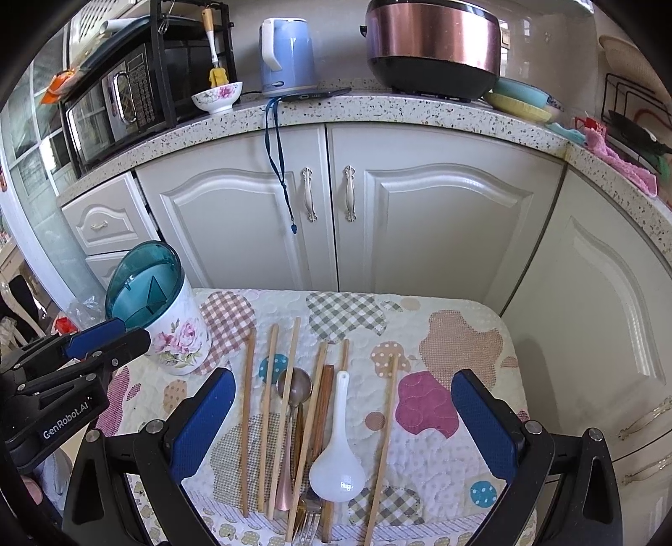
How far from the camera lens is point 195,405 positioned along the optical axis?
3.09 inches

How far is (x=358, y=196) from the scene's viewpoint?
42.9cm

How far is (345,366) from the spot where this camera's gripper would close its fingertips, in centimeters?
17.5

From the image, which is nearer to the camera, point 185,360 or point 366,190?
point 185,360

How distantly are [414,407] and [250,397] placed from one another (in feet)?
0.613

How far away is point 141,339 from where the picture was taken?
14.1 cm

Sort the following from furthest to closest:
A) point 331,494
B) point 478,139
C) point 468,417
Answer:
point 478,139 > point 331,494 > point 468,417

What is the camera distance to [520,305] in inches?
20.43

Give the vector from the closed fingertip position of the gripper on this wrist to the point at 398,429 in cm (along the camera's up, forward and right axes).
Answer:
(-10.1, 11.4, 6.2)

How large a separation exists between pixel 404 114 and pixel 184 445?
414 millimetres

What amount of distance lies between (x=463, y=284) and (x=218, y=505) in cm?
61.2

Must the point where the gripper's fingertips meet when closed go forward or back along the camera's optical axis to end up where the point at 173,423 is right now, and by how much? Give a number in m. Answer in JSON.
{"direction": "back", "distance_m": 0.063}

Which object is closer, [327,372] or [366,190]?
[327,372]

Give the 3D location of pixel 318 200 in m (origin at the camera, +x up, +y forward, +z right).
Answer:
(0.177, 0.444, -0.036)

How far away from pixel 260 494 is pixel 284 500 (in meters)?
0.026

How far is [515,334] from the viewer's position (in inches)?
20.97

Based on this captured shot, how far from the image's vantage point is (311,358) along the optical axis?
0.311 m

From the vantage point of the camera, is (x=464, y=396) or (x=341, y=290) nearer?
(x=464, y=396)

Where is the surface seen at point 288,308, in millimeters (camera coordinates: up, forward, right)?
(-15, 363, -72)

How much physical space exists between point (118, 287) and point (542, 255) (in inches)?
29.31

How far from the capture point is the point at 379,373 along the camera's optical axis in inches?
11.46

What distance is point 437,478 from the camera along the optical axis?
0.656ft

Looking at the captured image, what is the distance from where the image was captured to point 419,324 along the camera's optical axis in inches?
13.06

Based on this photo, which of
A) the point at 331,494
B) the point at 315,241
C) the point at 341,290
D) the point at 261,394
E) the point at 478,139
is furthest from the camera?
the point at 341,290

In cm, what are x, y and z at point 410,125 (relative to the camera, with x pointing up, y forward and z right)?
(26.1, 31.6, 10.7)

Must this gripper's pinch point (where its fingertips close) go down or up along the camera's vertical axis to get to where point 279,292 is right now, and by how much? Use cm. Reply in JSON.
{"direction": "up", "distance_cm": 4.6}

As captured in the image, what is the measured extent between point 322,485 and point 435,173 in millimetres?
460
